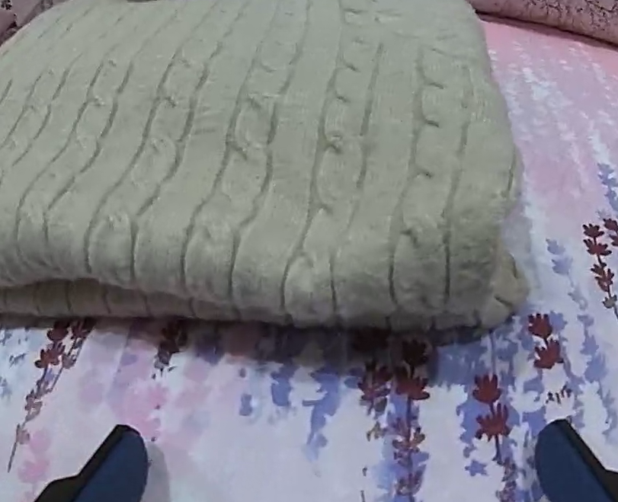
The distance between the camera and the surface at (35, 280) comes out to 13 centimeters.
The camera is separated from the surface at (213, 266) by 11 centimeters.
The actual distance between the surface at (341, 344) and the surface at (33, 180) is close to 11 centimeters.
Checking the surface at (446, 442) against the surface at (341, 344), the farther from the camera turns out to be the surface at (341, 344).
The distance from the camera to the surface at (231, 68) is 15 centimeters.
